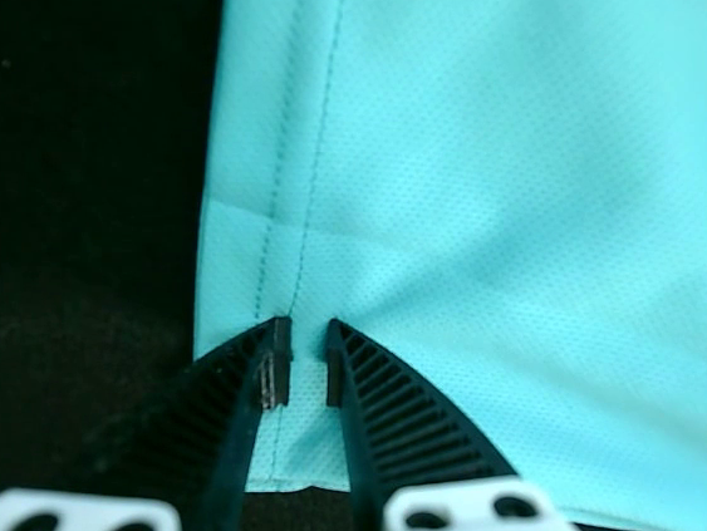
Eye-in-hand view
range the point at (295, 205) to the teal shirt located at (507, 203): 4.8 centimetres.
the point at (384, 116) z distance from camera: 12.1 centimetres.
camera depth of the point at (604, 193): 12.8 centimetres.
